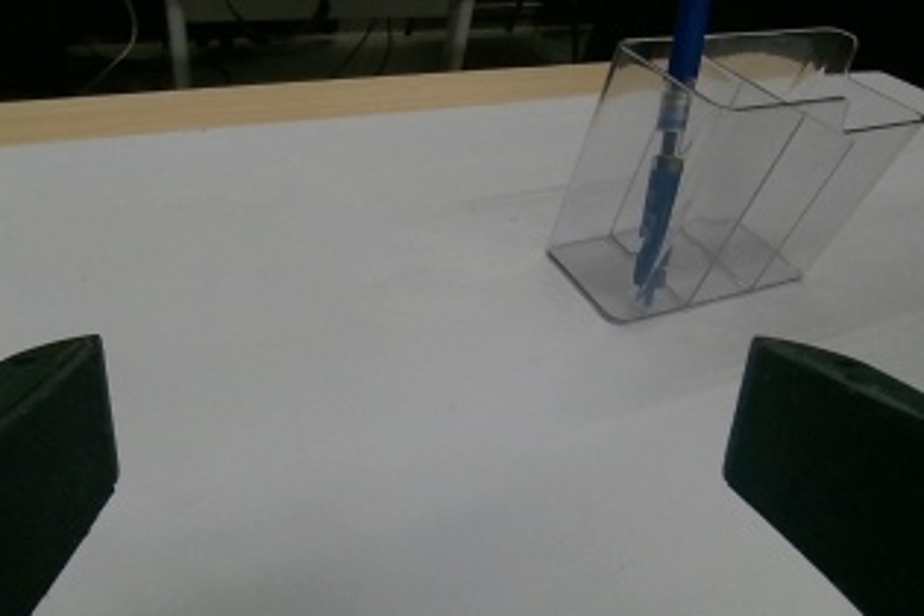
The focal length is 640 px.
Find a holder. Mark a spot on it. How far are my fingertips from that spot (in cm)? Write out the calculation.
Where the fingertips would meet: pixel (435, 363), depth ≈ 11.2 cm
Holder: pixel (717, 177), depth ≈ 23.6 cm
Forward = object depth - fingertip depth = 23.6 - 11.2 = 12.4 cm
Right of the fingertips ≈ 11.6 cm
Down from the fingertips ≈ -6.7 cm
Distance = sqrt(forward^2 + right^2 + down^2) = sqrt(12.4^2 + 11.6^2 + (-6.7)^2) = 18.3 cm
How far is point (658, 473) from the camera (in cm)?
23.0
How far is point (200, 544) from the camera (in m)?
0.19
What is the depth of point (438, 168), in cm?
36.5
